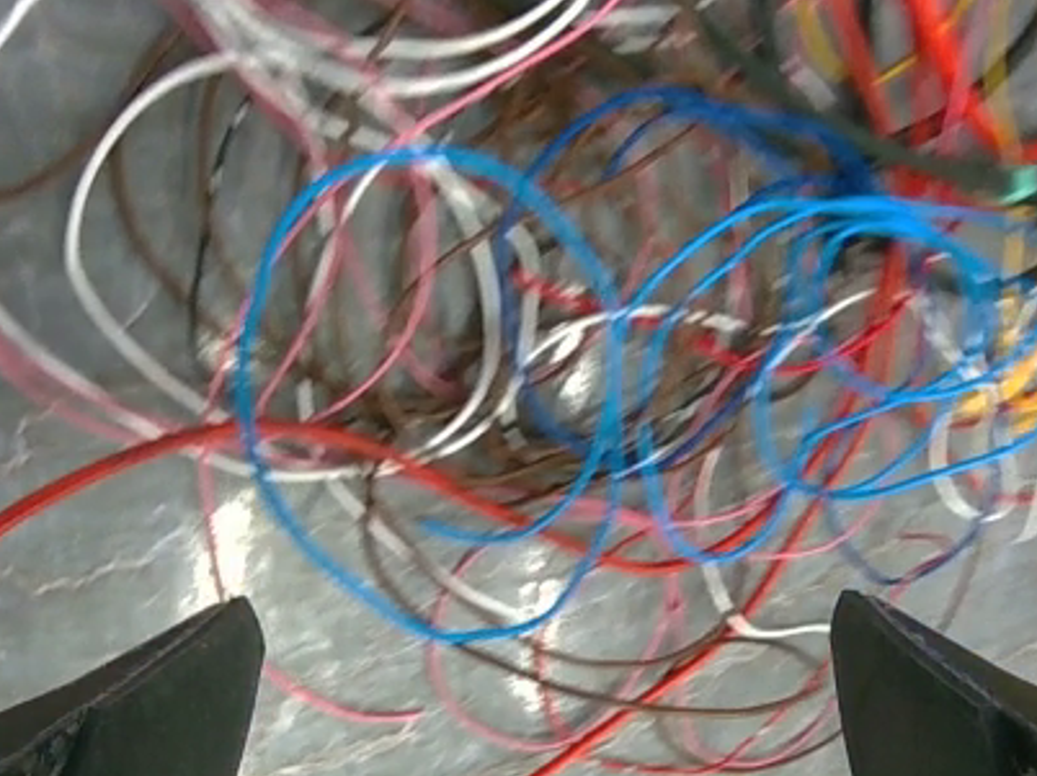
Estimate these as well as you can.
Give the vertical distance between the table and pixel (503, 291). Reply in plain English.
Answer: Its height is 1.8 centimetres.
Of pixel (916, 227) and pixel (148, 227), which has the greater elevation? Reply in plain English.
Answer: Pixel (916, 227) is higher.
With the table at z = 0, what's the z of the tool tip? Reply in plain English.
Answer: The tips are 9.2 centimetres up.
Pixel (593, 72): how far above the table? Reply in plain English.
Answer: It's 1.7 centimetres up.
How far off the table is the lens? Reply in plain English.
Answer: The camera is at 20.9 centimetres.
